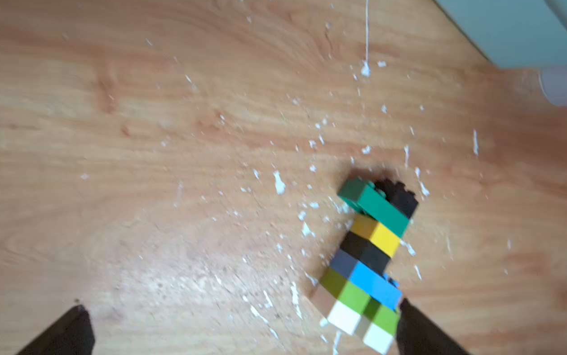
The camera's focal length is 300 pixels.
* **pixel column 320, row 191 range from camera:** 0.31 metres
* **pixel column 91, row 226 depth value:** 0.22 metres
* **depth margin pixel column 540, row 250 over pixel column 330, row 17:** 0.18 metres
